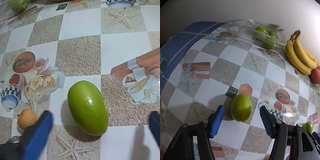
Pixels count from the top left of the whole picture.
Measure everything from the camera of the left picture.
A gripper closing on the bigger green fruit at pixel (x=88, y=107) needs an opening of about 0.033m.
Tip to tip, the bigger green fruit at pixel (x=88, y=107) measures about 0.056m.
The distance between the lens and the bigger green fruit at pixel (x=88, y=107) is 0.117m.
